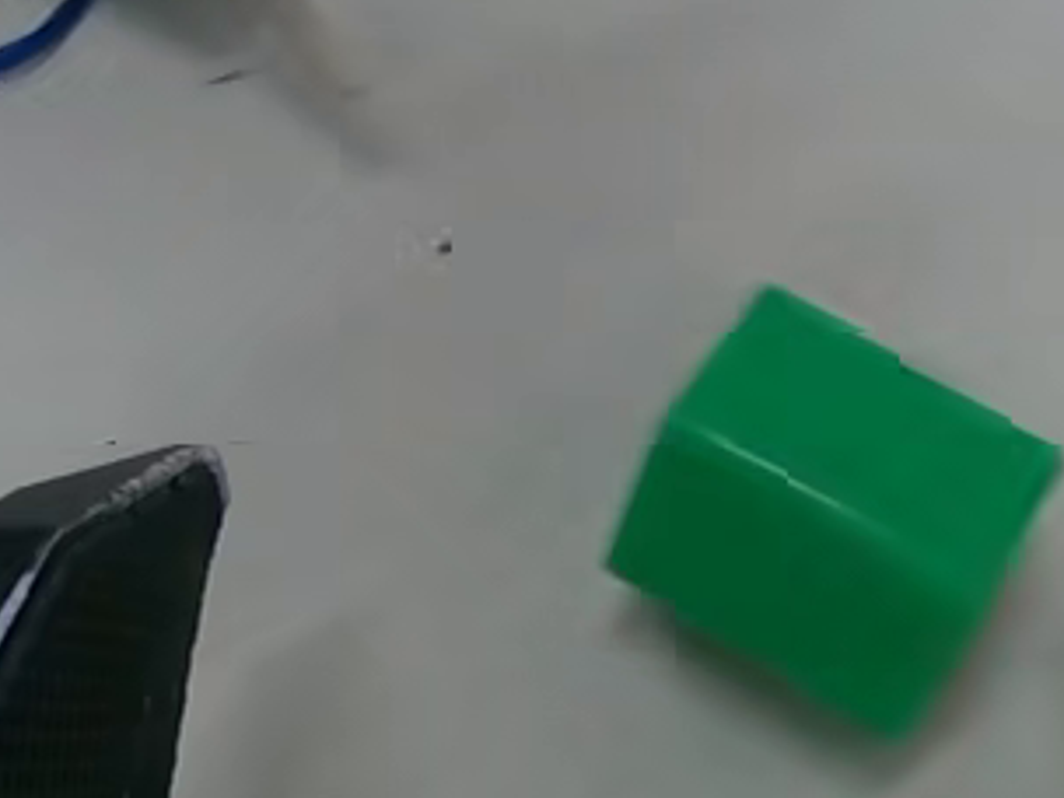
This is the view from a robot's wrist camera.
Input: distance camera the green block
1: 0.104 meters
2: 0.061 meters
Output: 1: 0.104 meters
Input: Determine whether the green block is narrower than 0.01 meters.
1: Yes
2: No
Output: 2: No
